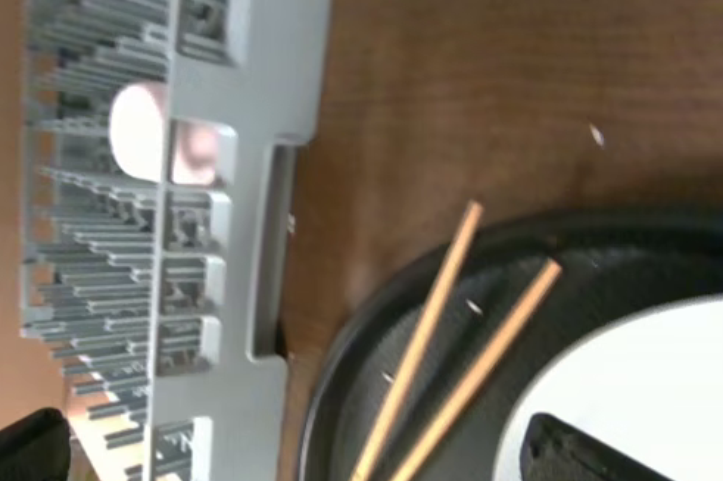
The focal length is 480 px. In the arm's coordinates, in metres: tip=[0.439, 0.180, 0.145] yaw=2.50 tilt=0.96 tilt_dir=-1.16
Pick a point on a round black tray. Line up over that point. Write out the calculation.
Round black tray: at (645, 259)
Where the gripper would land: (567, 353)
Offset right in the image ≈ 0.020 m
Offset up in the image ≈ 0.035 m
Image right, in the arm's axes = (cos(yaw), sin(yaw)) = (cos(2.50), sin(2.50)) = (-0.801, 0.598)
Image up, in the arm's axes = (-sin(yaw), cos(yaw)) = (-0.598, -0.801)
Move = offset right × image right + offset up × image up = 0.020 × (-0.801, 0.598) + 0.035 × (-0.598, -0.801) = (-0.037, -0.016) m
New position = tip + move = (0.439, 0.180) + (-0.037, -0.016) = (0.402, 0.164) m
Length of the move = √((-0.037)² + (-0.016)²) = 0.040 m
Lined up to begin with (within 0.02 m)? 0.040 ≥ 0.02, so no
